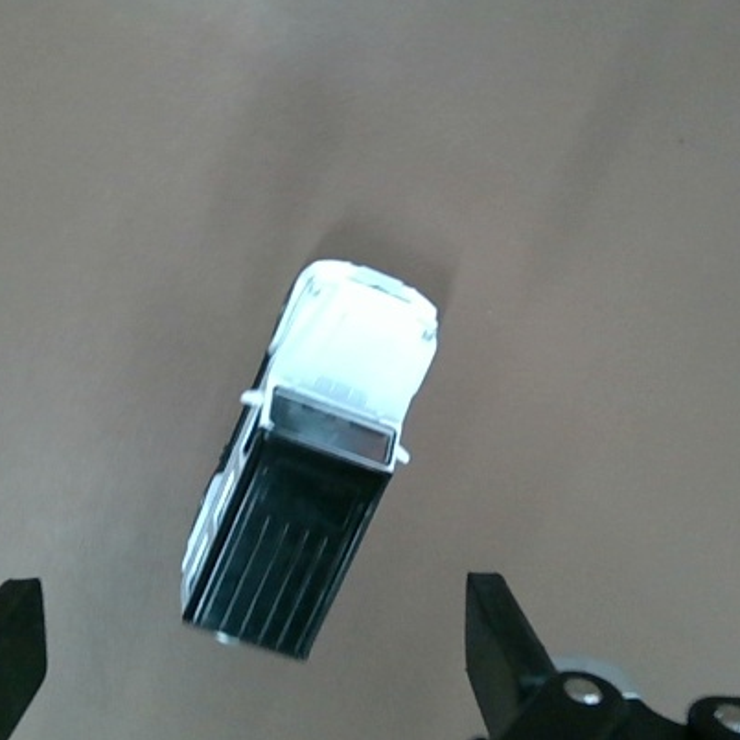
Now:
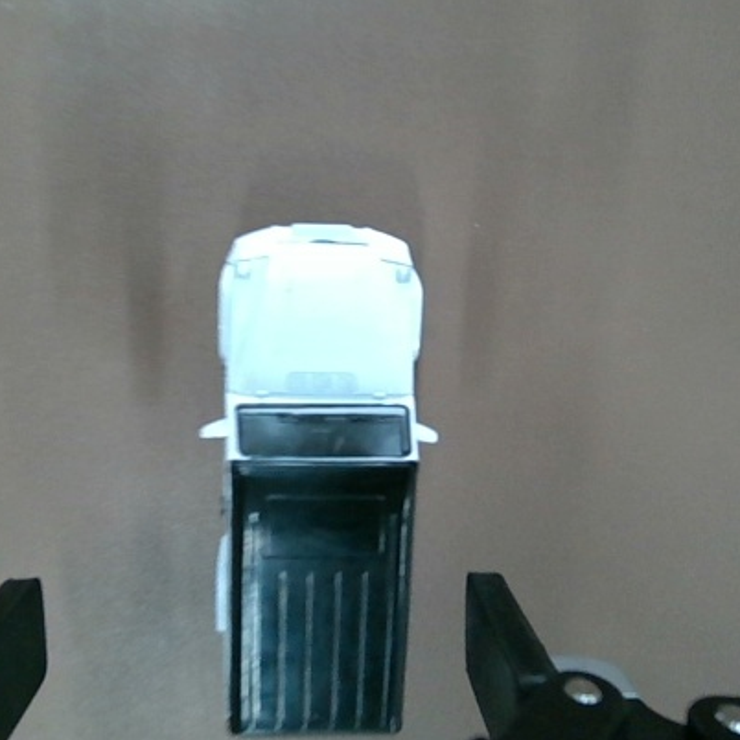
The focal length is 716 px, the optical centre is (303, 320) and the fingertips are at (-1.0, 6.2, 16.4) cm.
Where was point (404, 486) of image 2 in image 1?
[376, 487]
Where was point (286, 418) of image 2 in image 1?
[306, 409]
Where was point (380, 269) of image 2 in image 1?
[413, 325]
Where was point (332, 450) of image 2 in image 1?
[333, 443]
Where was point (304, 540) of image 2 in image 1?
[291, 500]
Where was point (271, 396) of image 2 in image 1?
[302, 388]
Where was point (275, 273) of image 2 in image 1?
[337, 300]
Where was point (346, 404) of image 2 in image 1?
[354, 413]
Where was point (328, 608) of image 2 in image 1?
[290, 554]
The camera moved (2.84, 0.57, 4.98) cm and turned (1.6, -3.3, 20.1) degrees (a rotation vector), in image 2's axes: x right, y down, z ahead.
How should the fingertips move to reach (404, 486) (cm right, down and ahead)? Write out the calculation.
Match in image 1: (376, 487)
Lens distortion: small
Corrected for the turn = (376, 487) rotated by (-1.6, 3.3, -20.1) degrees = (475, 466)
Parallax in x = 475 - 404 = 71 px
Pixels from centre = 475 - 303 = 172 px
Depth = (focal length × move right - pixels from centre × move ahead) / parallax = (716 × 2.84 - 172 × 4.98) / 71 = (2033.44 - 856.56) / 71 = 1176.88 / 71 = 16.6 cm
Right of the camera = (x - centre x) × depth / focal length = (404 - 303) × 16.6 / 716 = 2.3 cm
Down from the camera = (y - centre y) × depth / focal length = (486 - 320) × 16.6 / 716 = 3.8 cm
Offset = (right, down, depth) - fingertips = (2.3, 3.8, 16.6) - (-1.0, 6.2, 16.4) = (3.3, -2.4, 0.2) cm
Between the fingers? no
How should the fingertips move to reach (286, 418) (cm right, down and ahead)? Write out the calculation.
Match in image 1: (306, 409)
Lens distortion: small
Corrected for the turn = (306, 409) rotated by (-1.6, 3.3, -20.1) degrees = (381, 416)
Parallax in x = 381 - 286 = 95 px
Pixels from centre = 381 - 303 = 78 px
Depth = (focal length × move right - pixels from centre × move ahead) / parallax = (716 × 2.84 - 78 × 4.98) / 95 = (2033.44 - 388.44) / 95 = 1645 / 95 = 17.3 cm
Right of the camera = (x - centre x) × depth / focal length = (286 - 303) × 17.3 / 716 = -0.4 cm
Down from the camera = (y - centre y) × depth / focal length = (418 - 320) × 17.3 / 716 = 2.4 cm
Offset = (right, down, depth) - fingertips = (-0.4, 2.4, 17.3) - (-1.0, 6.2, 16.4) = (0.6, -3.8, 0.9) cm
Between the fingers? no
